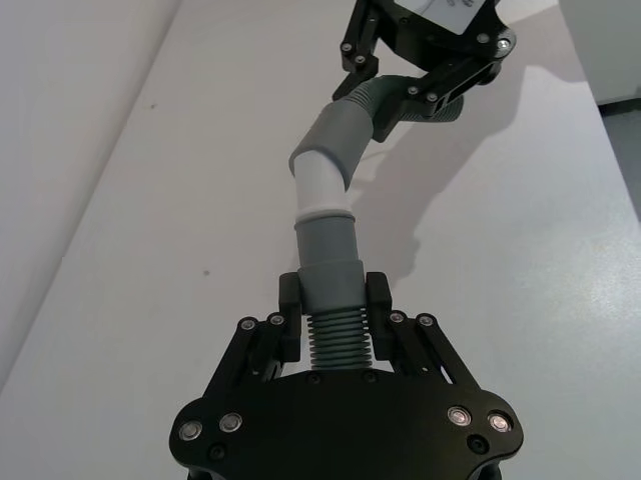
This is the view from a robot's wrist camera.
For the spot at pixel x=264, y=98 and the spot at pixel x=574, y=291, whose distance to the camera is larger?
=> Given the spot at pixel x=264, y=98 and the spot at pixel x=574, y=291, the farther one from the lens is the spot at pixel x=264, y=98.
Estimate the depth separation of the spot at pixel x=168, y=314 relative to the spot at pixel x=280, y=449. Answer in metres.
=> Measured from the camera, the spot at pixel x=168, y=314 sits behind the spot at pixel x=280, y=449 by 0.197 metres.
Depth estimate for the spot at pixel x=102, y=73, please. Answer in metres.
=> From where the picture was taken, the spot at pixel x=102, y=73 is about 0.500 metres away.
How far does the spot at pixel x=206, y=302 lie from the point of view of this shot? Answer in metres.
=> From the lens, the spot at pixel x=206, y=302 is about 0.299 metres away.
Depth reading at the spot at pixel x=608, y=276? Answer in metres.
=> The z-distance from the camera to the spot at pixel x=608, y=276 is 0.257 metres.
